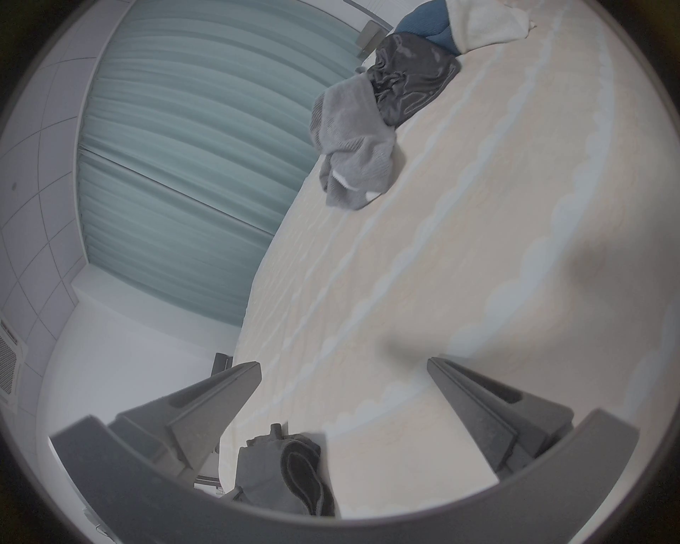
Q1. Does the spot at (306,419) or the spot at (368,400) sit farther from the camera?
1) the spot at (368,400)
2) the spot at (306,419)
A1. 2

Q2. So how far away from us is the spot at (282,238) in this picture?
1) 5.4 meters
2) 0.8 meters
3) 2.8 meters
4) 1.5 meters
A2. 2

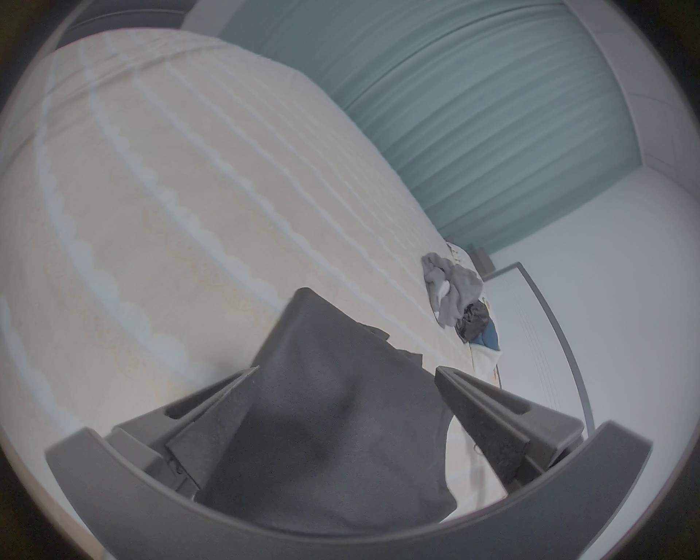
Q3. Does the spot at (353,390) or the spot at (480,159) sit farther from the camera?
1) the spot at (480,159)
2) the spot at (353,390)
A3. 1

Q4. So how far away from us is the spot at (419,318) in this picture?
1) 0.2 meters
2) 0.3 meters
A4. 2

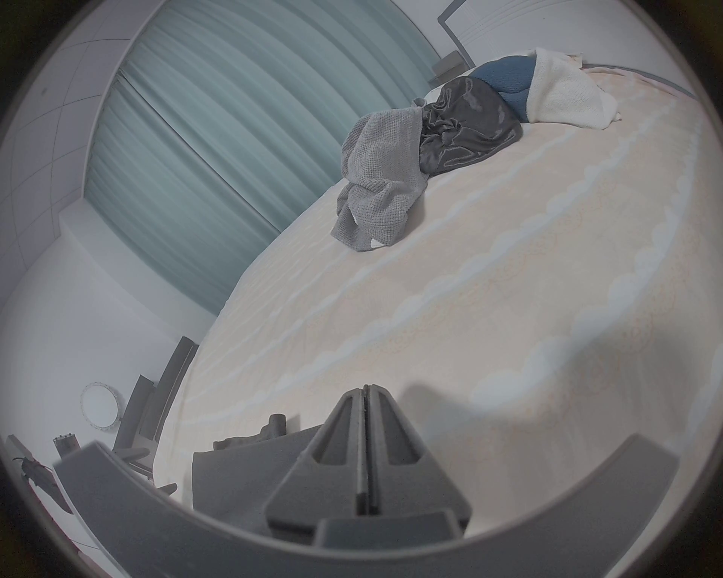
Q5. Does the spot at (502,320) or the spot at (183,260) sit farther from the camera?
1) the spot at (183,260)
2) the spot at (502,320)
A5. 1

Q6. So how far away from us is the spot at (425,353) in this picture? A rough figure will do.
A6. 0.1 meters

